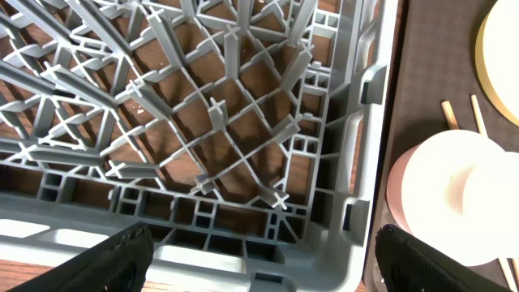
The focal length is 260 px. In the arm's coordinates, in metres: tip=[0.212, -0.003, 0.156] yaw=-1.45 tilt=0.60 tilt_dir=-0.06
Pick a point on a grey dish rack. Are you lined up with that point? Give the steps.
Grey dish rack: at (302, 255)
Going straight down, the gripper lands at: (240, 203)
Error right in the picture ≈ 0.051 m
Error up in the picture ≈ -0.040 m
Picture right, in the arm's axes = (cos(yaw), sin(yaw)) = (cos(-1.45), sin(-1.45)) = (0.121, -0.993)
Picture up, in the arm's axes = (-sin(yaw), cos(yaw)) = (0.993, 0.121)
Move = error right × picture right + error up × picture up = 0.051 × (0.121, -0.993) + (-0.040) × (0.993, 0.121) = (-0.034, -0.055) m
Target = tip + move = (0.212, -0.003) + (-0.034, -0.055) = (0.178, -0.058) m
Distance to move = √((-0.034)² + (-0.055)²) = 0.065 m
Lined up (within 0.02 m)? 0.065 ≥ 0.02, so no
